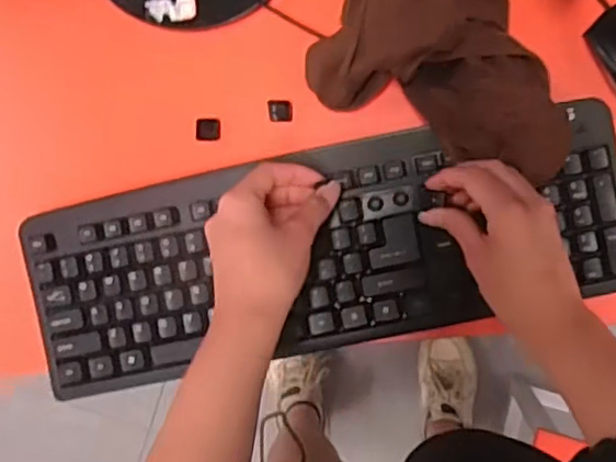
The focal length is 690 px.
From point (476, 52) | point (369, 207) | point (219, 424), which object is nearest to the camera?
point (219, 424)

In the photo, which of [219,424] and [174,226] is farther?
[174,226]

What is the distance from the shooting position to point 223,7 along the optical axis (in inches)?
21.37

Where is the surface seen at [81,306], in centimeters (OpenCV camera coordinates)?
(-16.4, 5.5, 53.5)

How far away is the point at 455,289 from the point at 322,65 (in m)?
0.189

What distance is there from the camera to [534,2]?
1.649ft

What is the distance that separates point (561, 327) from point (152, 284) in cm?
29.4

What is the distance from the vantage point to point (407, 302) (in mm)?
496

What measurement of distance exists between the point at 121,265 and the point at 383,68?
239 mm

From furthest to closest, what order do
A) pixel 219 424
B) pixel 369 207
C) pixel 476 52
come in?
pixel 369 207, pixel 476 52, pixel 219 424

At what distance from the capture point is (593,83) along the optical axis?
0.490 metres

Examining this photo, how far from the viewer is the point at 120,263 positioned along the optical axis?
0.528 meters

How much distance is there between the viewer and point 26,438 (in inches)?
82.60

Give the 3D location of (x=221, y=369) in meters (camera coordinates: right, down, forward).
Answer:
(-0.044, 0.072, 0.371)

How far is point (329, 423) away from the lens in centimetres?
132.6

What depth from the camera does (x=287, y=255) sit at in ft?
1.349

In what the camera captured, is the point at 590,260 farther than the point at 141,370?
No

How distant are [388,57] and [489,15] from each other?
0.347 ft

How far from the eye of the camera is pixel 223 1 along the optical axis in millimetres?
542

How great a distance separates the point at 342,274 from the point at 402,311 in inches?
2.01

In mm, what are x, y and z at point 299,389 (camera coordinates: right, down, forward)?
(-11, 271, 1208)

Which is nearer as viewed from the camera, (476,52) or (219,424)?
(219,424)

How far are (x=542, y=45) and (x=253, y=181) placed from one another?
9.50 inches
